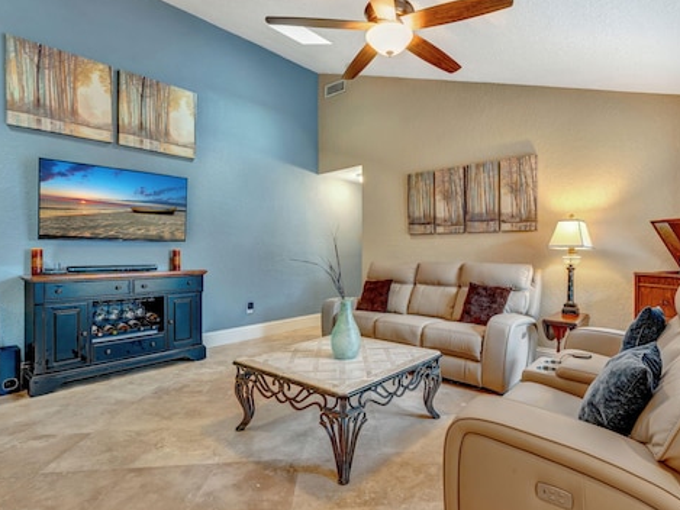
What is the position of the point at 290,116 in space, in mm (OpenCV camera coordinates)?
(-629, -1894, 5443)

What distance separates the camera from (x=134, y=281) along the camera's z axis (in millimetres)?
3751

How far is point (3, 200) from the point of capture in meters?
3.49

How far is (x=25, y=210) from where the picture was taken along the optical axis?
3583mm

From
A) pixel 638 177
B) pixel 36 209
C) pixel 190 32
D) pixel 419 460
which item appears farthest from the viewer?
pixel 190 32

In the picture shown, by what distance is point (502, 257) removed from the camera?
3880 mm

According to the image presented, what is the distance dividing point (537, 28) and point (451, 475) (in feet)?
8.77

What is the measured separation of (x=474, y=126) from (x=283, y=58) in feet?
9.28

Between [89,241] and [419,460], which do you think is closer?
[419,460]

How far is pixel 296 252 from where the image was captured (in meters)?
5.53

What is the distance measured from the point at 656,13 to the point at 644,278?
1.65 metres

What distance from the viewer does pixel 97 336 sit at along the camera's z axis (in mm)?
3644

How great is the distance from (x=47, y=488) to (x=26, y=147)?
282cm

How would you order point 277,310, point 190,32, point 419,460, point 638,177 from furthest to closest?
point 277,310, point 190,32, point 638,177, point 419,460

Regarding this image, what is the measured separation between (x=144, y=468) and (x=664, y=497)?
222 cm

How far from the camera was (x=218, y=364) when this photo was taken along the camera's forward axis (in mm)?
3986

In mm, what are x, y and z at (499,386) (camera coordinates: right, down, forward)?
(1225, 998, 2831)

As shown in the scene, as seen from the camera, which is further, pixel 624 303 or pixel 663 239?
pixel 624 303

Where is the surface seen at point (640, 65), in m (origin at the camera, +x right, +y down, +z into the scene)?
(2.07, -1.30, 2.43)

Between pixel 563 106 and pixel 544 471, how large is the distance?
11.4 ft

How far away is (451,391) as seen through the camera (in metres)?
3.00

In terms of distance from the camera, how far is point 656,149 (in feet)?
9.48
